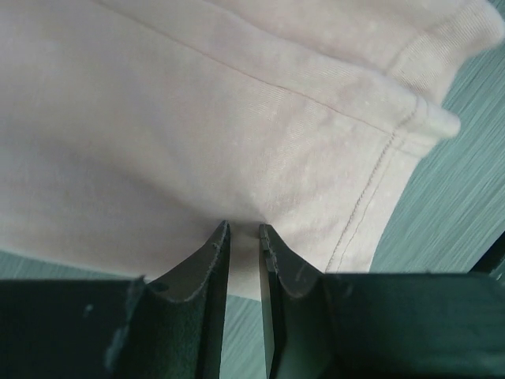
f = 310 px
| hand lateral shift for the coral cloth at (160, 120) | Left 4 cm |
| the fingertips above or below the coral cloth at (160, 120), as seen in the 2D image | Below |
